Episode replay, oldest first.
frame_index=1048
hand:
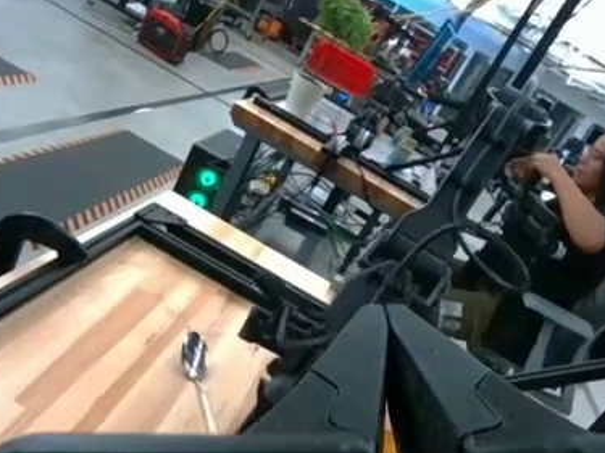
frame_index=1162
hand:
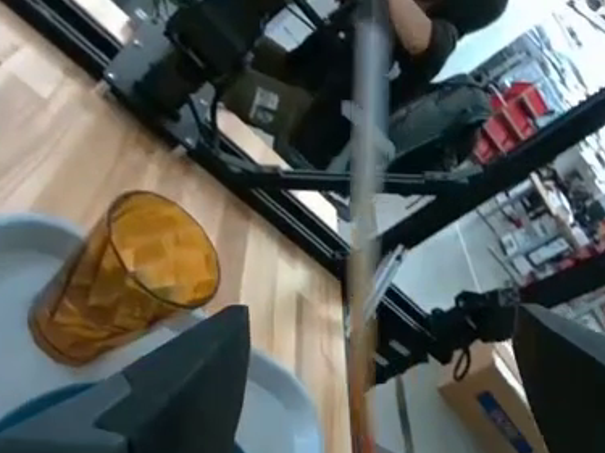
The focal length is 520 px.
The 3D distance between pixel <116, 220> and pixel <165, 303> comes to 0.07 m.
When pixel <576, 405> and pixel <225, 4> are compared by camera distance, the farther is pixel <225, 4>.
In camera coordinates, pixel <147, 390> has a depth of 0.07 m.
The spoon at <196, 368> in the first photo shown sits 0.59 m from the camera.
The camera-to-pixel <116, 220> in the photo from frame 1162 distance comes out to 0.36 m.
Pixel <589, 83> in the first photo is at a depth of 4.82 m.
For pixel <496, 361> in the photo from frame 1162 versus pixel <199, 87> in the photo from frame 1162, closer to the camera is pixel <199, 87> in the photo from frame 1162.
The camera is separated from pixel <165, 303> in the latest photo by 0.33 m.
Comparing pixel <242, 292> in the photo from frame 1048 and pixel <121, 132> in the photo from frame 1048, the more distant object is pixel <121, 132> in the photo from frame 1048.
